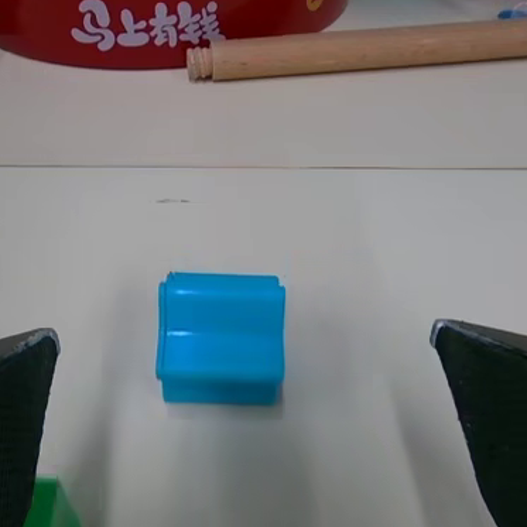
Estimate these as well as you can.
distance camera the light blue block near [221, 336]
Give it in millimeters. 125
How wide does the light blue block near [221, 336] measure? Give it in millimeters. 29
How far from the camera would you say the wooden stick near [404, 45] is? Give it in millimeters. 238
